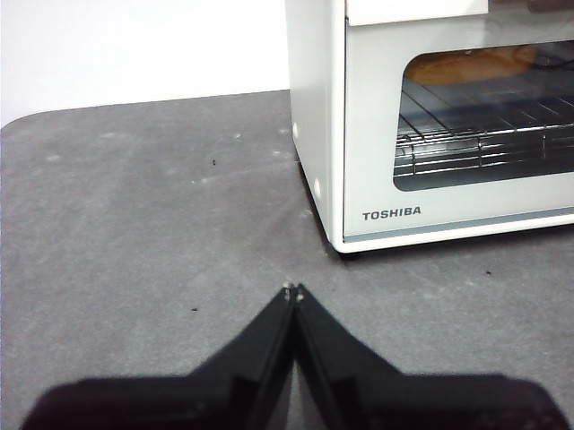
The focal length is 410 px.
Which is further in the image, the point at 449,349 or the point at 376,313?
the point at 376,313

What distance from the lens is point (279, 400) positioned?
0.315ft

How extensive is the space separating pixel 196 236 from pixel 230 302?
8.5 centimetres

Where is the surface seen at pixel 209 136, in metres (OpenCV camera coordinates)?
(-0.109, -0.102, 0.524)

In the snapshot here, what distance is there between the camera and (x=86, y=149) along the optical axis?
0.511 meters

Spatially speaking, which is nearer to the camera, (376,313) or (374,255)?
(376,313)

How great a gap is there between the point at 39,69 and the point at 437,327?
681mm

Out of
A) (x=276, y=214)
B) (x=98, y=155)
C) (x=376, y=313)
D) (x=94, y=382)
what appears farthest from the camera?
(x=98, y=155)

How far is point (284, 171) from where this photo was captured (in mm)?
429

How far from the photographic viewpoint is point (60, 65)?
63.1 cm

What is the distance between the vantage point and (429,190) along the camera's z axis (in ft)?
0.839

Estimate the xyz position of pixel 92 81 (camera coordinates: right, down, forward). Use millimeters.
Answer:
(-319, -214, 649)

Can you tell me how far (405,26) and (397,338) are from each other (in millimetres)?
170

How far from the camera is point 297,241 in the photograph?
1.062ft

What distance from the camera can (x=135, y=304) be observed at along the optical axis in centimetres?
27.4

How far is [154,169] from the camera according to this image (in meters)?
0.448

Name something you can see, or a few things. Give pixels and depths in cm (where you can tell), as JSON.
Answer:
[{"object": "corn", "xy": [471, 65]}, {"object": "oven", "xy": [377, 179], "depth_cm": 24.8}]

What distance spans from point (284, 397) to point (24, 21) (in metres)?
0.709
